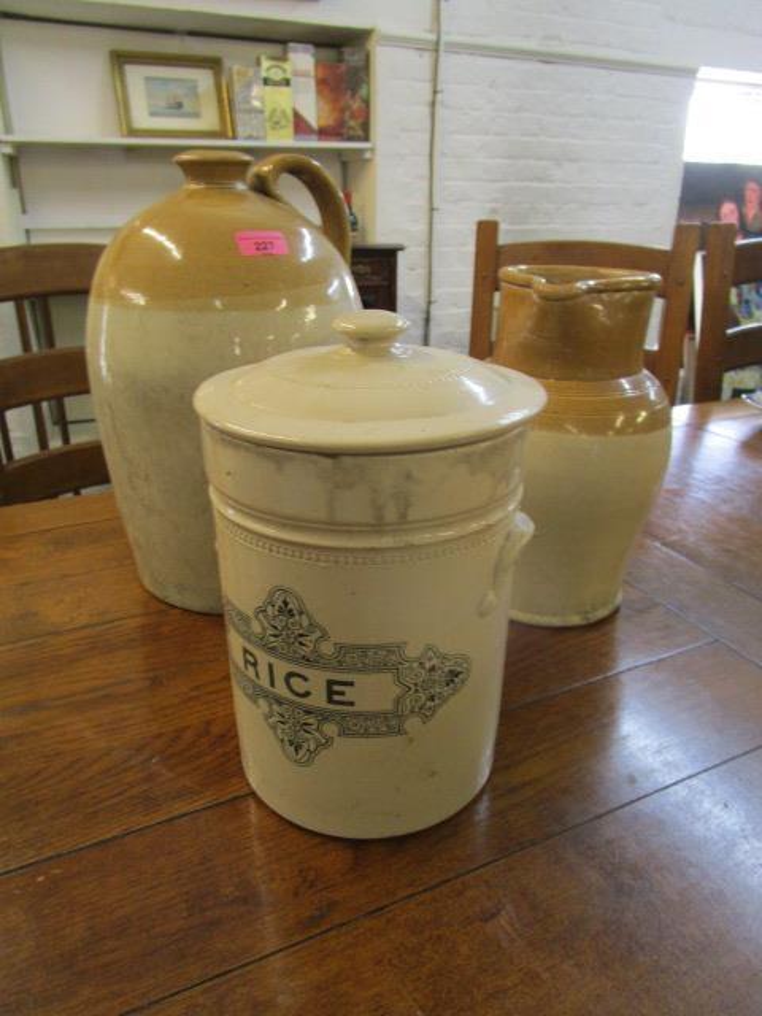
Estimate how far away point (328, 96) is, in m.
2.432
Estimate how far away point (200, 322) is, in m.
0.548
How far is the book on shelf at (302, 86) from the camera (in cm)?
236.3
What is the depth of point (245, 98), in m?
2.293
